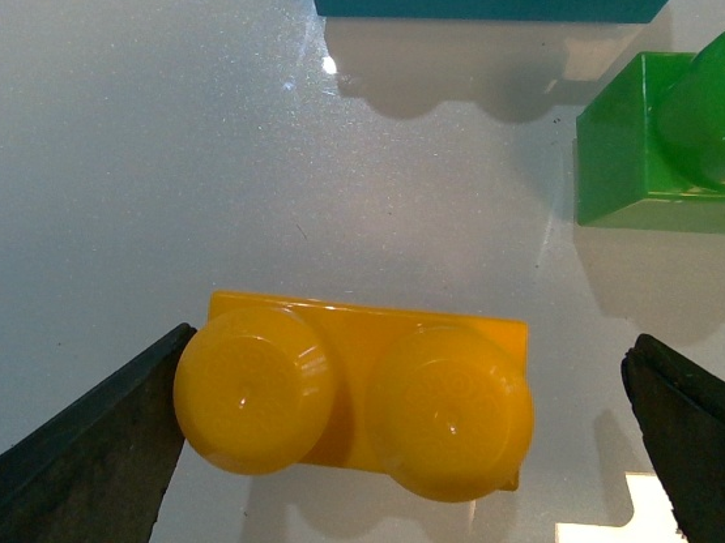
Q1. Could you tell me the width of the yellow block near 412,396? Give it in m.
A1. 0.027 metres

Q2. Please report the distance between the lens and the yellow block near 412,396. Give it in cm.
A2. 7.6 centimetres

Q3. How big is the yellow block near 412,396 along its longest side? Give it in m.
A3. 0.054 metres

